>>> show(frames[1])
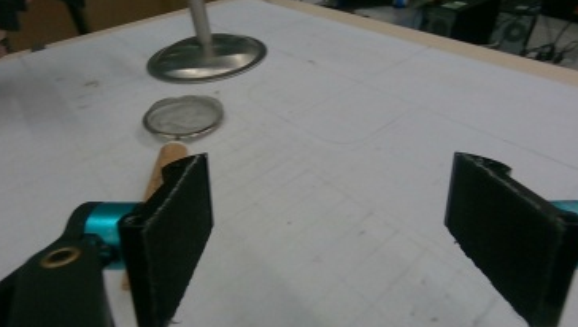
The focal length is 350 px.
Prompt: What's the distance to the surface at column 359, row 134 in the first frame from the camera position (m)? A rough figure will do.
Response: The depth is 0.28 meters.

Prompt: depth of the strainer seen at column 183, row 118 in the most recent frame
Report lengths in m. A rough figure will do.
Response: 0.32 meters from the camera.

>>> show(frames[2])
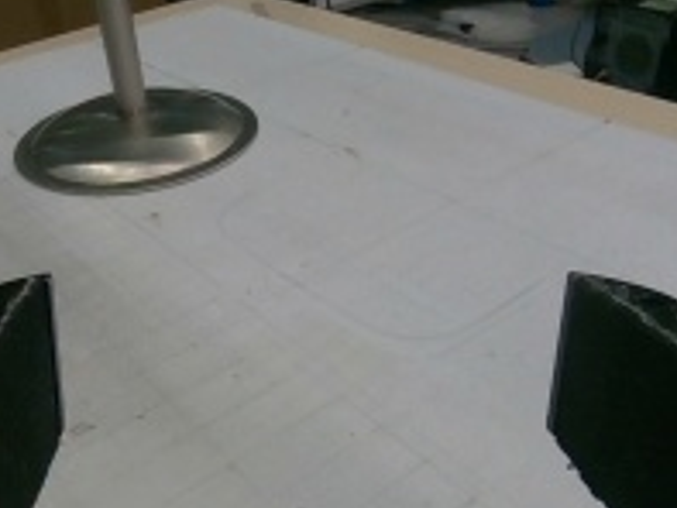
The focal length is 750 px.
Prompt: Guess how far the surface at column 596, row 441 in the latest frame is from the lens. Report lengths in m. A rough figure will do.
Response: Depth: 0.10 meters.

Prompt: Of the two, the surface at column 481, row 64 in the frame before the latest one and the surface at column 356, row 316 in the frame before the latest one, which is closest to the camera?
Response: The surface at column 356, row 316 in the frame before the latest one is in front.

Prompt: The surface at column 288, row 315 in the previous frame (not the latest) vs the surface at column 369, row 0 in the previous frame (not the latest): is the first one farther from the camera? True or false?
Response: False

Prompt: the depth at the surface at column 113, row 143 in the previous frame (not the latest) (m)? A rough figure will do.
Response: It's 0.30 meters away.

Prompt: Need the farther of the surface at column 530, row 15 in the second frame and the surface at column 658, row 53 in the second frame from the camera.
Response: The more distant is the surface at column 530, row 15 in the second frame.

